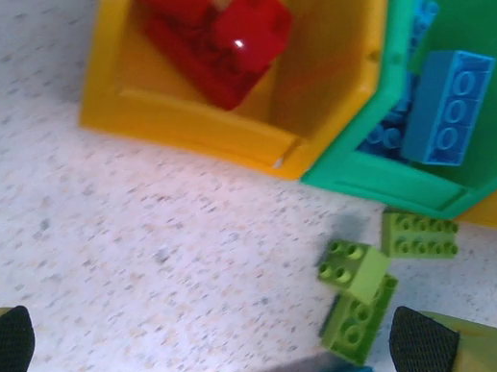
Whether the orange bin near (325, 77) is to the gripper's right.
yep
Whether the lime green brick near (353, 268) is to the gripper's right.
yep
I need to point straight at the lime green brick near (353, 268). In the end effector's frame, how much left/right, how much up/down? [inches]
Go 3.3 in right and 2.8 in down.
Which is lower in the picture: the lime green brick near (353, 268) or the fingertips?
The fingertips are lower in the picture.
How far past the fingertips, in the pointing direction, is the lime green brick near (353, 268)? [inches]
4.5 in along the approach axis.
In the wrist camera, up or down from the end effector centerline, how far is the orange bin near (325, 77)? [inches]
A correction of 1.5 in up.
